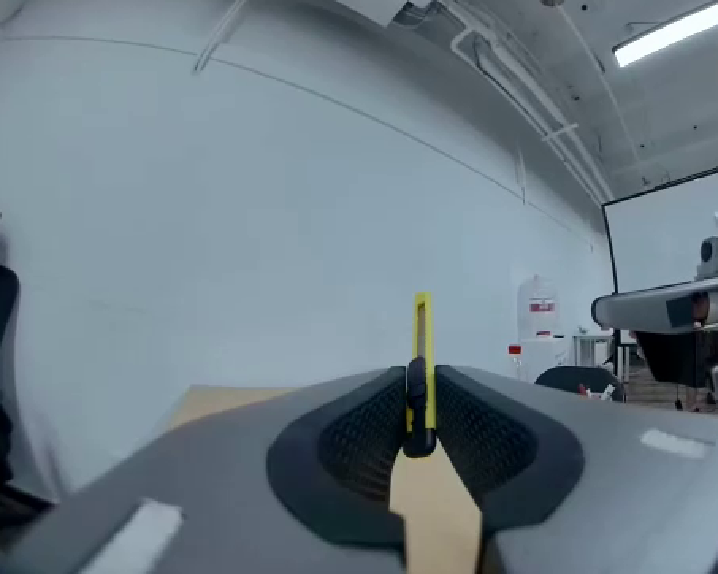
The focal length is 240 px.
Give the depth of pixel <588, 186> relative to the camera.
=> Its depth is about 1.931 m.
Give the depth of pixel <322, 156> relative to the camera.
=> Its depth is about 1.007 m.
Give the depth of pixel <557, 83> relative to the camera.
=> Its depth is about 1.476 m.
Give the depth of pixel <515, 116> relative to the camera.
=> Its depth is about 1.894 m.
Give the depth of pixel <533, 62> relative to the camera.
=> Its depth is about 1.114 m.
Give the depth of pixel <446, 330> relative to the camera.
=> Its depth is about 1.241 m.
